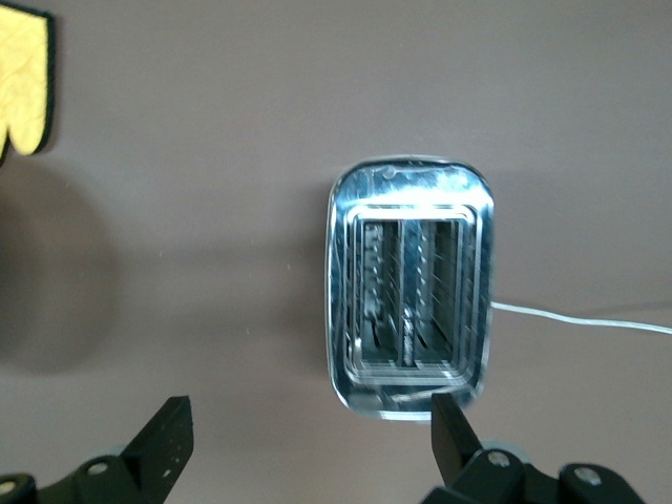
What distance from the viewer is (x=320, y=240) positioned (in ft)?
1.81

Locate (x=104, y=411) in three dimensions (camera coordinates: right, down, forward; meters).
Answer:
(-0.346, 0.233, 0.594)

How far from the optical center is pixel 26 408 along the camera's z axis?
0.60 m

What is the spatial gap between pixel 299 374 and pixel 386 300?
0.20m

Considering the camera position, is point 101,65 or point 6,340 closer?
point 101,65

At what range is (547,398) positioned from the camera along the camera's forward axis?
57.1 cm

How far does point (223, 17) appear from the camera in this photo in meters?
0.52

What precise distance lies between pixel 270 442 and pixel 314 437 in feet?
0.22

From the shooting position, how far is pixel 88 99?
1.770 feet

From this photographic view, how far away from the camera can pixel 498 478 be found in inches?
3.82

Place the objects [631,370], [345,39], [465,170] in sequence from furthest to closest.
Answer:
1. [631,370]
2. [345,39]
3. [465,170]

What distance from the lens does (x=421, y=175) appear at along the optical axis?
0.36 metres

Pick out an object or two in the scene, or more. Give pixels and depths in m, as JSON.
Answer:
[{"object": "toaster", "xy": [411, 284], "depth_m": 0.374}]

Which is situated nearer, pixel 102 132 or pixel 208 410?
pixel 102 132

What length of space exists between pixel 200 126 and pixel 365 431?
1.589ft

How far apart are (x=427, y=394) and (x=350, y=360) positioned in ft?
0.26

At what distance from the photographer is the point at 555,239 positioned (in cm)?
54.3

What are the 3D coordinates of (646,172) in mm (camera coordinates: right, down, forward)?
(404, -106, 528)
